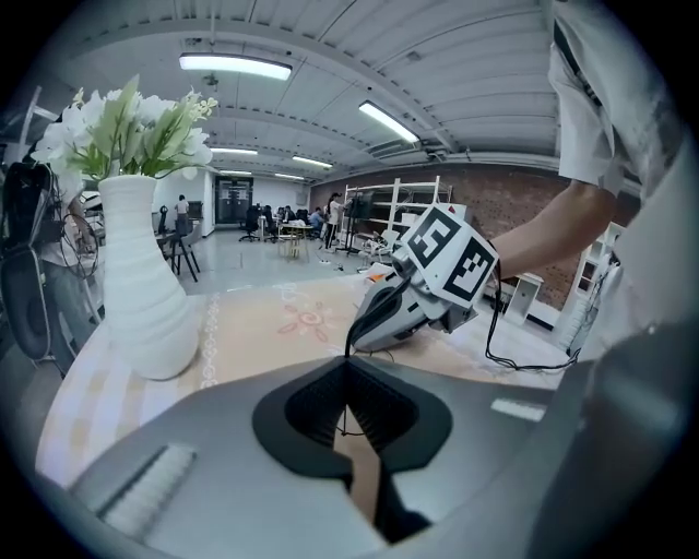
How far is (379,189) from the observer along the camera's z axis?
395.4 centimetres

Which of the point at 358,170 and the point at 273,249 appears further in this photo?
the point at 358,170

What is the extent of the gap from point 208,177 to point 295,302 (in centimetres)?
659.1

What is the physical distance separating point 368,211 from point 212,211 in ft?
17.521

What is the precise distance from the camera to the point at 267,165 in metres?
4.731

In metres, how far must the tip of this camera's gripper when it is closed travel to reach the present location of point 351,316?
0.191

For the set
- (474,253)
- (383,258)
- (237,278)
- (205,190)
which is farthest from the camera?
(205,190)

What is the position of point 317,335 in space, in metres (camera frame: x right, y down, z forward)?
(-0.040, 0.092, 0.239)

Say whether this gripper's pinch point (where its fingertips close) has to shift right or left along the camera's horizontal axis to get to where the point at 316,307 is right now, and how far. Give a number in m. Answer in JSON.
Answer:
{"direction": "left", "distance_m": 0.062}

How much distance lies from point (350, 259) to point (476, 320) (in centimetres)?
367.9

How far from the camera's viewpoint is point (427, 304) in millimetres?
159

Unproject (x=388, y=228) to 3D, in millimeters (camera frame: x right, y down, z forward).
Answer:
(1073, -1133, 3791)

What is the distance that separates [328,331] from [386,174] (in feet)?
16.560

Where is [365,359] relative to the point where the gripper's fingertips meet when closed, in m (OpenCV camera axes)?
(0.007, 0.003, -0.007)

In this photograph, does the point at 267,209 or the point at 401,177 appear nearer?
the point at 401,177

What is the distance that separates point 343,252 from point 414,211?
2.131 metres

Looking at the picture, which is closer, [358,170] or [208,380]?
[208,380]

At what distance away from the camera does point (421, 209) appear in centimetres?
329.4

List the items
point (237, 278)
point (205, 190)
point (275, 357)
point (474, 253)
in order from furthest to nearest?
point (205, 190), point (237, 278), point (275, 357), point (474, 253)

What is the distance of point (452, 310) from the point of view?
0.473 feet

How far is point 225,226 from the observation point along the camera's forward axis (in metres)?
5.064

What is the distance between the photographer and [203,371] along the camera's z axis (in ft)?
0.459

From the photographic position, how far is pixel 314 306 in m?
0.317

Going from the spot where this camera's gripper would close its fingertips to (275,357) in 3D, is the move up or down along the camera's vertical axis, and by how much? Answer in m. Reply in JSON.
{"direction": "down", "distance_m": 0.051}

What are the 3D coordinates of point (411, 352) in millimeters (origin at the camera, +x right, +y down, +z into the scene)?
(102, 116, 223)

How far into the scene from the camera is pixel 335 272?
301.3 centimetres

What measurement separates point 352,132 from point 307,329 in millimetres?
4287
